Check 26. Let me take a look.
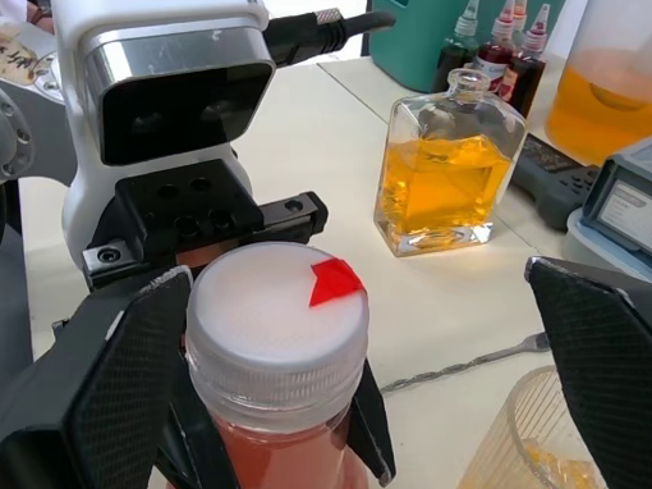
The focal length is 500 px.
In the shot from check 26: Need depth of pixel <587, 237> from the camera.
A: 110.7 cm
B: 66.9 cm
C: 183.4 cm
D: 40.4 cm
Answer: D
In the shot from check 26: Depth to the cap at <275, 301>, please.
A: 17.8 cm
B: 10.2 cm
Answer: B
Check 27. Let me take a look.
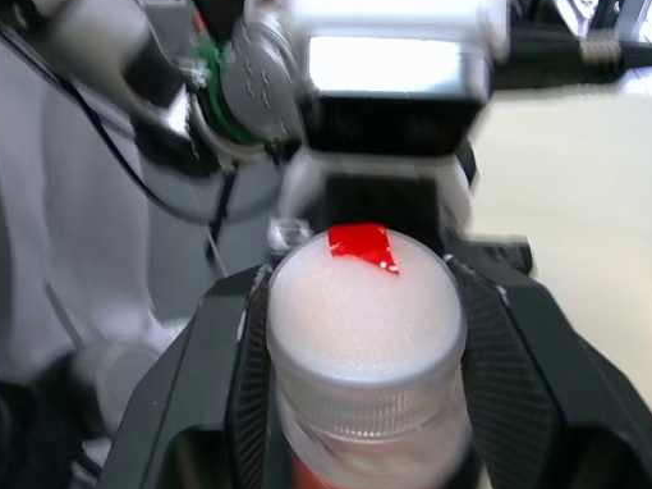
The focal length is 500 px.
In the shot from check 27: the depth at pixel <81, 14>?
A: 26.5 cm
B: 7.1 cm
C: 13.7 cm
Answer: A
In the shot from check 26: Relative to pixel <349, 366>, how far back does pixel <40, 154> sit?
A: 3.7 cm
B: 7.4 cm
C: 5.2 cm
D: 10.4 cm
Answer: D
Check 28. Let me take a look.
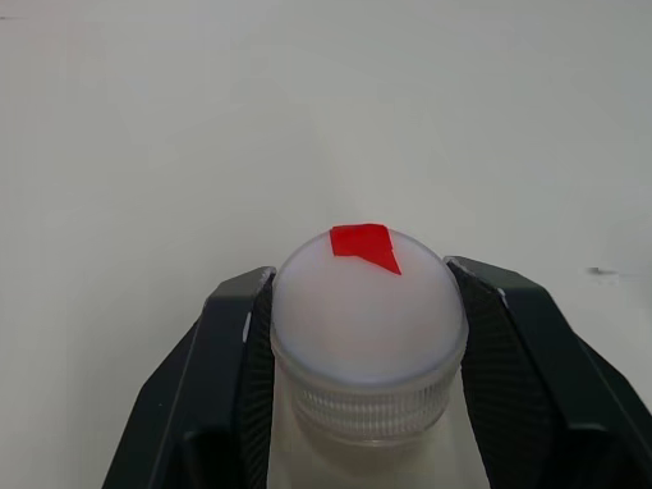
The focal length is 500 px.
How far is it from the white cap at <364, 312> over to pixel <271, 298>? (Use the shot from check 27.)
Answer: 1.7 cm
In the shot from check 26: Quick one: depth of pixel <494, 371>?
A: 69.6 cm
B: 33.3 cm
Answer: B
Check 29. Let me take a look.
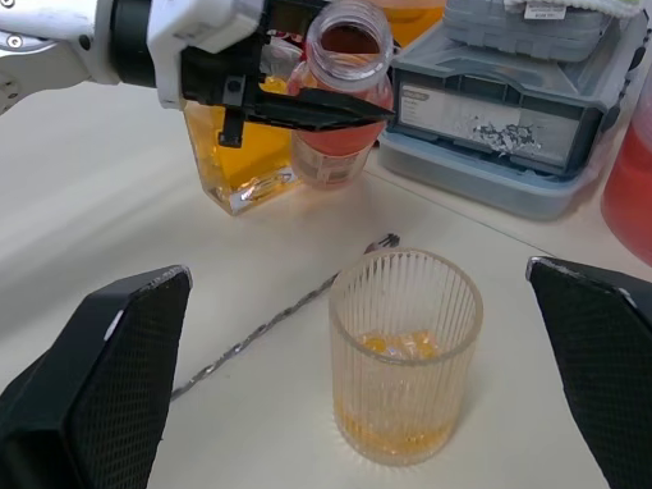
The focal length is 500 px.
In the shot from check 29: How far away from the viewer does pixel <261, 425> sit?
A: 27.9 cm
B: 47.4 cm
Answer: A
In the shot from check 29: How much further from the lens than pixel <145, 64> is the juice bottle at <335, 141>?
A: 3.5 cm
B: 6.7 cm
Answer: B
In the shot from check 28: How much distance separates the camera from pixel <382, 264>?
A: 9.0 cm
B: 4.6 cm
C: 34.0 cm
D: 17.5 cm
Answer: A
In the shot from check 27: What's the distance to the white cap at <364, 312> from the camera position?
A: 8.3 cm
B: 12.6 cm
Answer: A
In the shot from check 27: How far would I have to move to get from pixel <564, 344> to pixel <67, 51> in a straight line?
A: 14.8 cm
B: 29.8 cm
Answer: B
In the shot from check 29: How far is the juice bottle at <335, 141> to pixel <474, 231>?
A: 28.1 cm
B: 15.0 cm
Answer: B
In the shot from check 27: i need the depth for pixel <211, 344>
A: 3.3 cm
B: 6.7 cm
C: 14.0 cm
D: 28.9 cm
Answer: B
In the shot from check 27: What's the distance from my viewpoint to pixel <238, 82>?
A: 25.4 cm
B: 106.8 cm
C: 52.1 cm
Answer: A
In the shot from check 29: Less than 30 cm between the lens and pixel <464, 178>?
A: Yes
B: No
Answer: B
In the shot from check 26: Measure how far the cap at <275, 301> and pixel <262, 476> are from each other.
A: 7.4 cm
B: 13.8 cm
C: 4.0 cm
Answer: C
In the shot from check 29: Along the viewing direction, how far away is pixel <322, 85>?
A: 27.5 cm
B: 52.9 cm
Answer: A
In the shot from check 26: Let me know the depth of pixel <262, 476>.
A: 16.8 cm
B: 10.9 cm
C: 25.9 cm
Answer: B
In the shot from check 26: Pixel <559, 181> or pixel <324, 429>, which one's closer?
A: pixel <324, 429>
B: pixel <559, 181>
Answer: A
